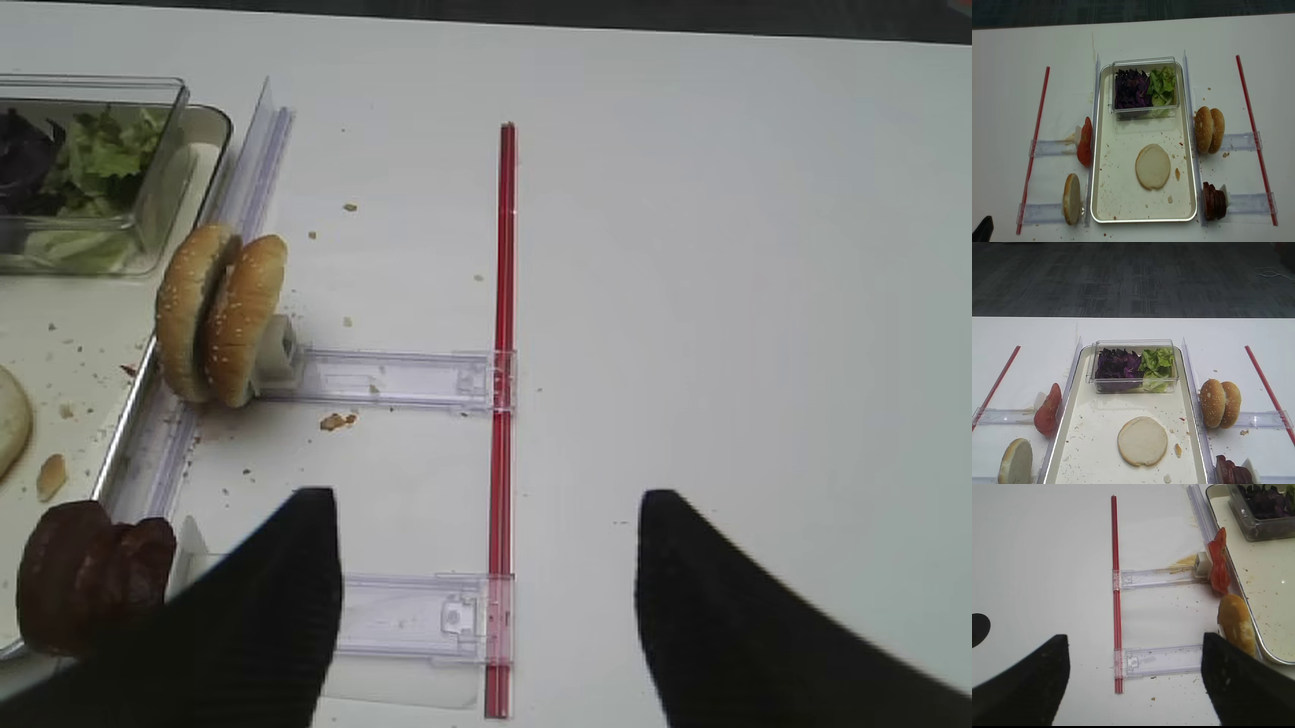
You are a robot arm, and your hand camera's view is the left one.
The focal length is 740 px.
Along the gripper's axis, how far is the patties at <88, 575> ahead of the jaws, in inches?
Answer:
Roughly 5.0in.
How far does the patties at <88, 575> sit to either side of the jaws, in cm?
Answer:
Left by 14.7cm.
